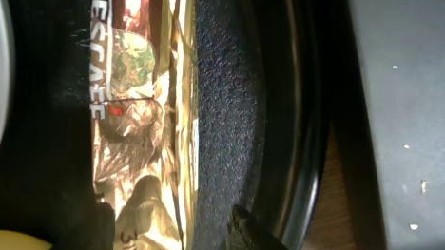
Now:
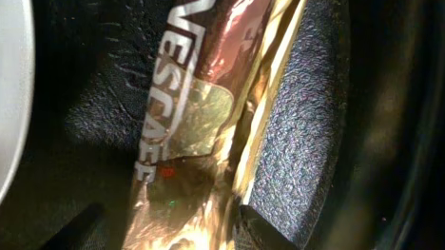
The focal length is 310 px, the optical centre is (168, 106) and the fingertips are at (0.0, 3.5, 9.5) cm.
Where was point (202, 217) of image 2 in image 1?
[159, 157]
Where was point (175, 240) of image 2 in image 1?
[139, 176]
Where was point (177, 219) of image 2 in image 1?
[136, 157]
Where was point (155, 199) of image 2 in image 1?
[110, 133]
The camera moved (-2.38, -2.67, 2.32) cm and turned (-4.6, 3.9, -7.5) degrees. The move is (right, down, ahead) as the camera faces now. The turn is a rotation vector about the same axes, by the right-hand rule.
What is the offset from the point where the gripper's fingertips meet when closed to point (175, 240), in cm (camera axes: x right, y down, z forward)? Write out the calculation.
Match in image 1: (139, 176)
Lens distortion: small
Corrected for the turn = (139, 176) rotated by (4.6, -3.9, 7.5) degrees = (111, 145)
Disparity in y = 145 - 240 = -95 px
Pixels from centre = 145 - 106 = 39 px
Depth = (focal length * move down - pixels from centre * move ahead) / disparity = (310 * (-2.67) - 39 * 2.32) / (-95) = (-827.7 - 90.48) / (-95) = -918.18 / (-95) = 9.7 cm
Right of the camera = (x - centre x) * depth / focal length = (175 - 168) * 9.7 / 310 = 0.2 cm
Down from the camera = (y - centre y) * depth / focal length = (240 - 106) * 9.7 / 310 = 4.2 cm
Offset = (right, down, depth) - fingertips = (0.2, 4.2, 9.7) - (0.0, 3.5, 9.5) = (0.2, 0.7, 0.2) cm
Between the fingers? yes
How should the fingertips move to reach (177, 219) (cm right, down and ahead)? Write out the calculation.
Match in image 1: (136, 157)
Lens distortion: small
Corrected for the turn = (136, 157) rotated by (4.6, -3.9, 7.5) degrees = (110, 126)
Disparity in y = 126 - 219 = -93 px
Pixels from centre = 126 - 106 = 20 px
Depth = (focal length * move down - pixels from centre * move ahead) / disparity = (310 * (-2.67) - 20 * 2.32) / (-93) = (-827.7 - 46.4) / (-93) = -874.1 / (-93) = 9.4 cm
Right of the camera = (x - centre x) * depth / focal length = (177 - 168) * 9.4 / 310 = 0.3 cm
Down from the camera = (y - centre y) * depth / focal length = (219 - 106) * 9.4 / 310 = 3.4 cm
Offset = (right, down, depth) - fingertips = (0.3, 3.4, 9.4) - (0.0, 3.5, 9.5) = (0.3, -0.1, -0.1) cm
Between the fingers? yes
